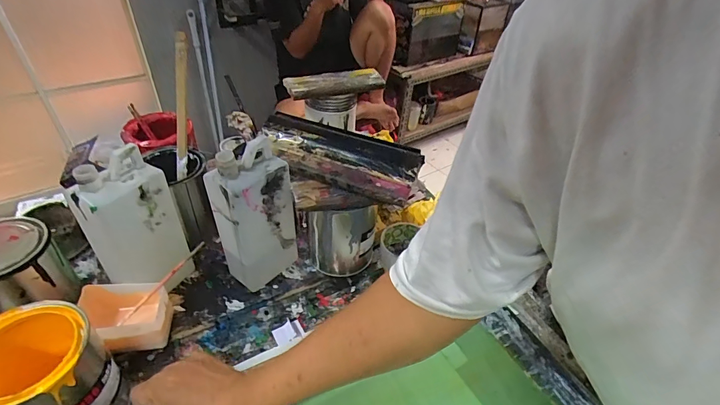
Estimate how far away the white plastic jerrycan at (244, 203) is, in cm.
54.4
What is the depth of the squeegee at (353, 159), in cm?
54.6
